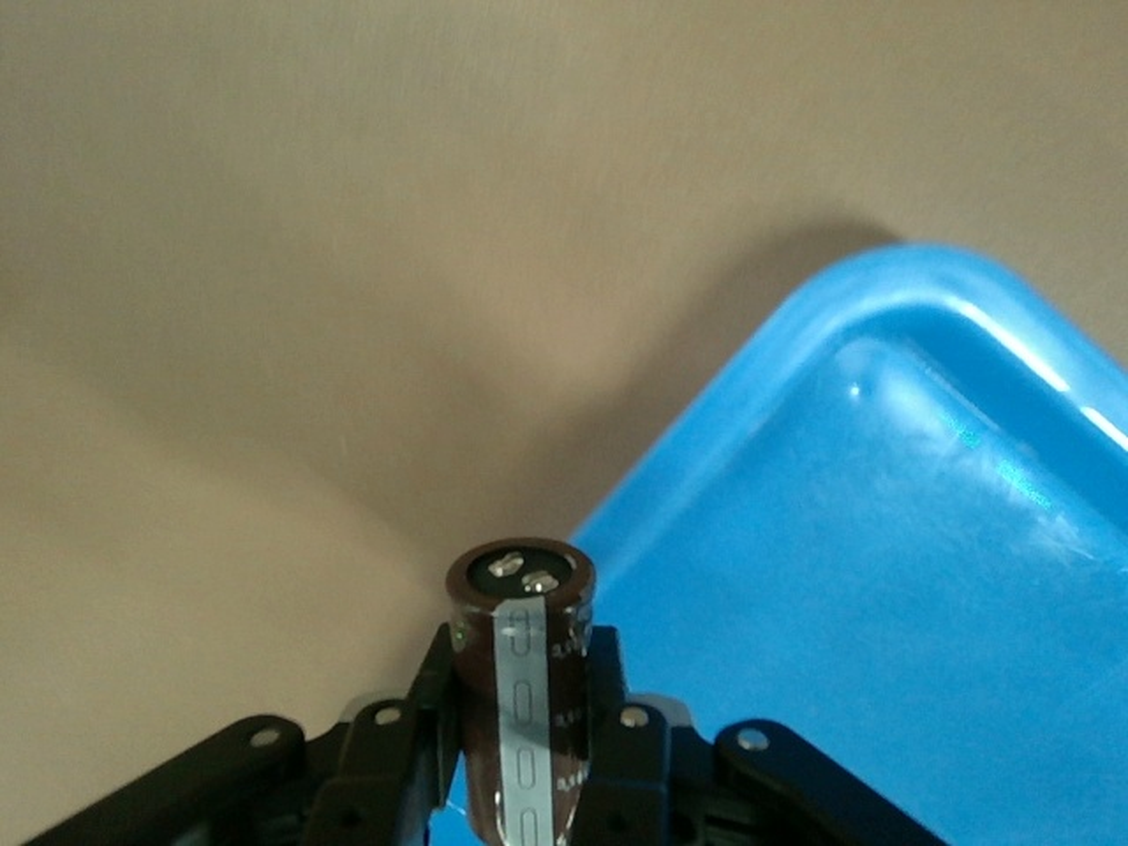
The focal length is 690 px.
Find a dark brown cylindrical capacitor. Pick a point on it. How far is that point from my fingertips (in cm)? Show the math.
Where the fingertips would meet: at (526, 688), depth ≈ 16.4 cm
Dark brown cylindrical capacitor: at (519, 591), depth ≈ 13.1 cm
Ahead = object depth − fingertip depth = 13.1 − 16.4 = -3.3 cm
Right of the fingertips ≈ 0.1 cm
Down from the fingertips ≈ -3.1 cm
Distance = √(ahead² + right² + down²) = √((-3.3)² + 0.1² + (-3.1)²) = 4.5 cm
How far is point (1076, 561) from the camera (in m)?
0.192
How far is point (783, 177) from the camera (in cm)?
17.6
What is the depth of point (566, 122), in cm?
17.9
